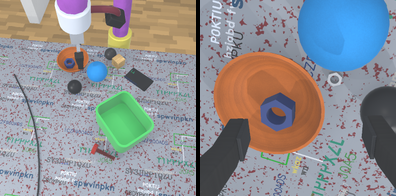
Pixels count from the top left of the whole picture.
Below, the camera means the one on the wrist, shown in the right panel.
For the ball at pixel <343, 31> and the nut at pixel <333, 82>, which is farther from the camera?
That's the nut.
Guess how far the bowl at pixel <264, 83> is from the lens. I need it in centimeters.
Maybe 25.6 cm.
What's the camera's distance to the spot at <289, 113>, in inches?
9.6 in, roughly.
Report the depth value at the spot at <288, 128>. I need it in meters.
Estimated at 0.268 m.
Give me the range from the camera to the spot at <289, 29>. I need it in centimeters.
It's about 23.1 cm away.
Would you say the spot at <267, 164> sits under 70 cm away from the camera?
Yes.
